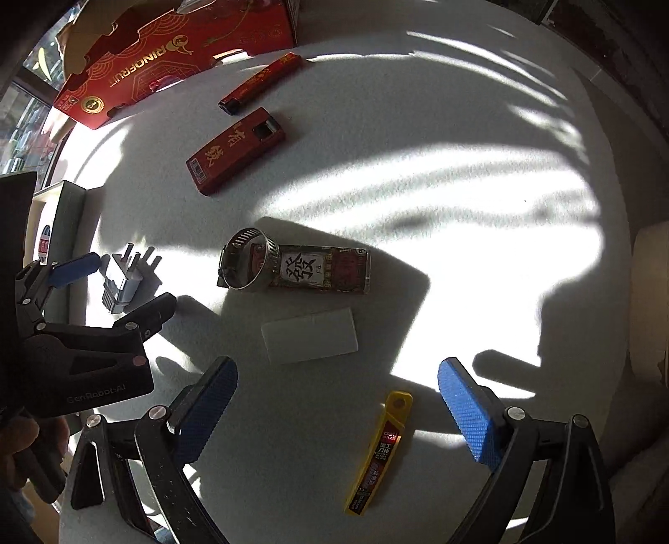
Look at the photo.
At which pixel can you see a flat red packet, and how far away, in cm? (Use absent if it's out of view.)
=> 324,270, 13.5 cm
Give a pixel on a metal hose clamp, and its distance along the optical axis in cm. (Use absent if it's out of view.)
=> 249,260, 13.9 cm
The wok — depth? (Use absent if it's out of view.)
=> absent
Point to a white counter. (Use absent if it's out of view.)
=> 460,209
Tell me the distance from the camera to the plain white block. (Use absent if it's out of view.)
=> That's 13.6 cm.
